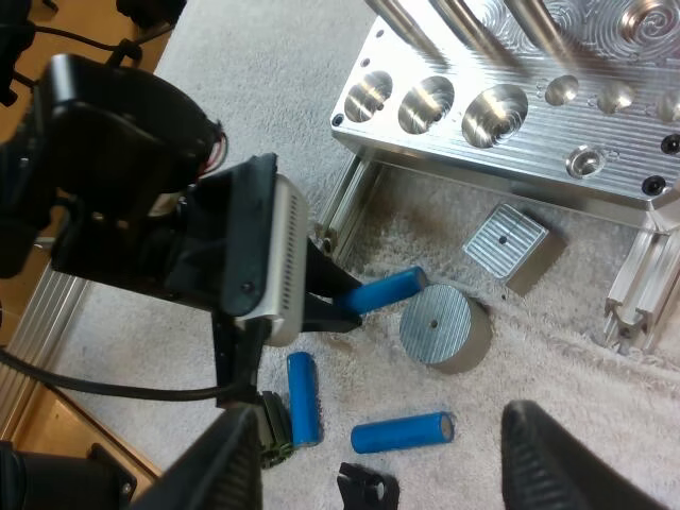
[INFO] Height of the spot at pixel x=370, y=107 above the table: 5.2 cm
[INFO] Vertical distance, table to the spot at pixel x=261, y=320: 15.3 cm
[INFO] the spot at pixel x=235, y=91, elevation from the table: 0.0 cm
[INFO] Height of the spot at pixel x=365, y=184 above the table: 1.5 cm
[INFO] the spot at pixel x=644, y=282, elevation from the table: 2.1 cm
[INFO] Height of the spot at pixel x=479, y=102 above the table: 5.5 cm
